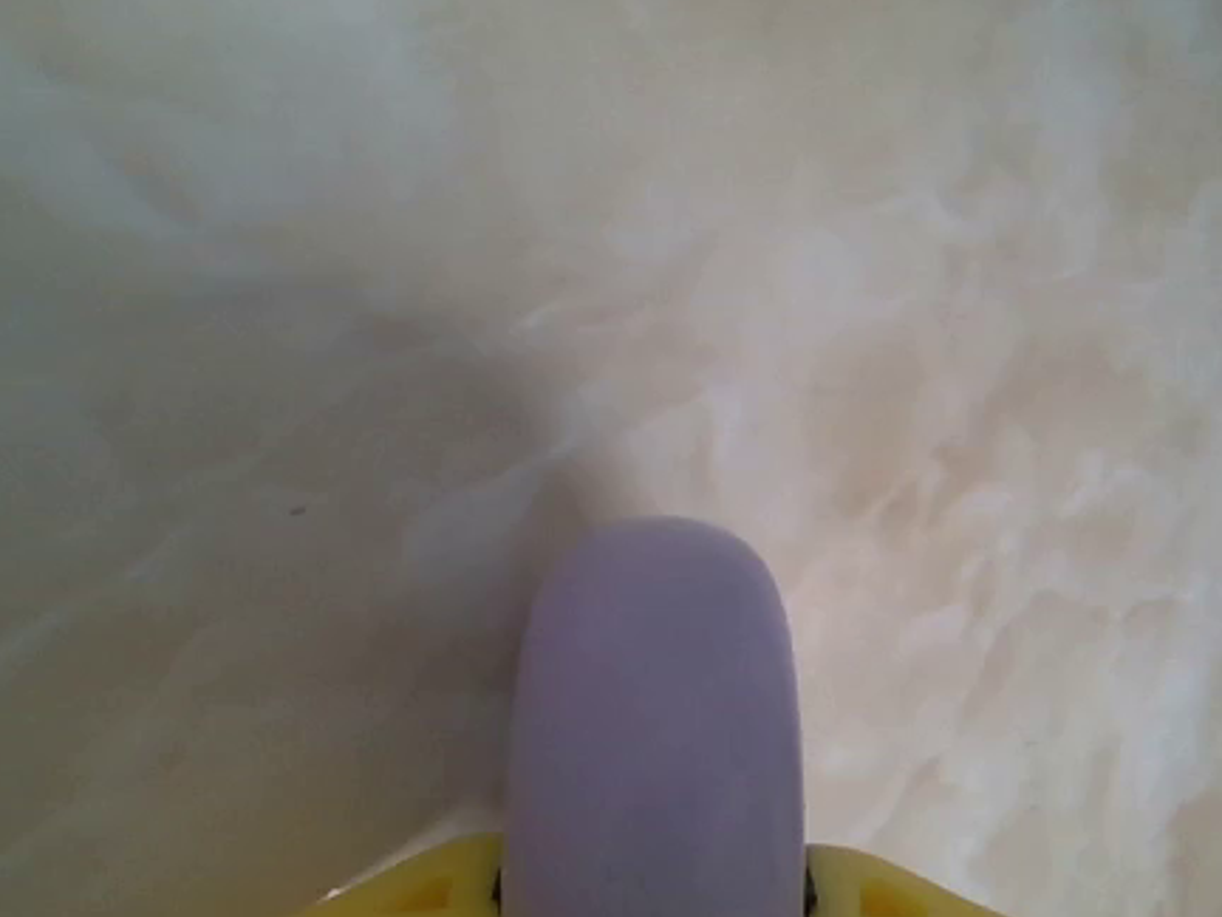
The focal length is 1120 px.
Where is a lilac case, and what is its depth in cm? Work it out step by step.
Pixel: (654, 694)
Opposite edges: (504, 840), (801, 840)
Span in pixels = 801 - 504 = 297 px
Real span ~ 1.9 cm
Depth = focal length * real span / span in pixels = 1120 * 1.9 / 297 = 7.2 cm
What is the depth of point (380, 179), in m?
0.09
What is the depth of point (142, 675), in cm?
8.5
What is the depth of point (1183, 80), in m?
0.18
